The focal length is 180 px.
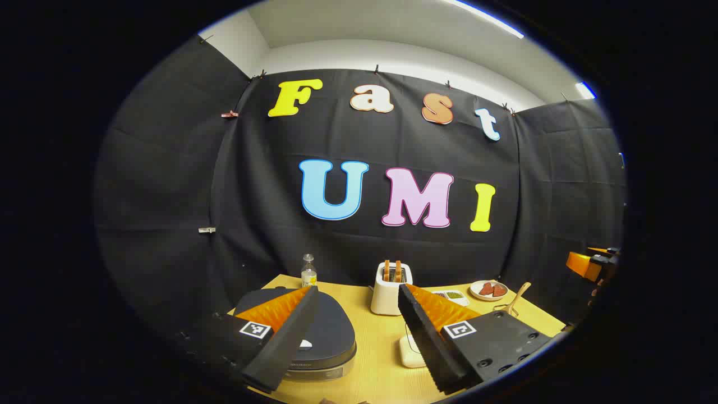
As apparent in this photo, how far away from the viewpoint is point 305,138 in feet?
2.633

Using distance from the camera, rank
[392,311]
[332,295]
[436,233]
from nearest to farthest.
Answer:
[392,311], [332,295], [436,233]

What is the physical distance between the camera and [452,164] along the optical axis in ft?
2.410

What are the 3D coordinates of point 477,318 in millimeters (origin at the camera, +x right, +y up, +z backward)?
(53, -58, -52)

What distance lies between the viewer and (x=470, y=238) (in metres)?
0.722

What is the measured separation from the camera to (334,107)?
2.619 ft

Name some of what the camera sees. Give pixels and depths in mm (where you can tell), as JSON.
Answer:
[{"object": "small bottle", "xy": [308, 272], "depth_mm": 645}, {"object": "wooden spoon", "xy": [511, 304]}, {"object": "small white box", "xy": [413, 353]}, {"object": "wooden table", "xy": [381, 370]}, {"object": "white toaster", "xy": [391, 289], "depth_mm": 493}, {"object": "rice cooker", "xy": [320, 342]}]

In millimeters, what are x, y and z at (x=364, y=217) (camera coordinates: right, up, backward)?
(18, -60, -794)

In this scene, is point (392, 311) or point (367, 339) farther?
point (392, 311)

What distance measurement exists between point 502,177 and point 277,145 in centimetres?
121.2

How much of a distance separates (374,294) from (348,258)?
29.5cm

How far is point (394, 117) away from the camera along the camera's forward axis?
0.787 m

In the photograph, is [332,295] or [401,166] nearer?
[332,295]

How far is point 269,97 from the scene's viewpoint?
801 millimetres

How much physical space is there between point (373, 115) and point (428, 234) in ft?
2.272

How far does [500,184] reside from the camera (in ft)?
2.406

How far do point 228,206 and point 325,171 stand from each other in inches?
23.06

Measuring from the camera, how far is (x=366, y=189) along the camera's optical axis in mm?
794
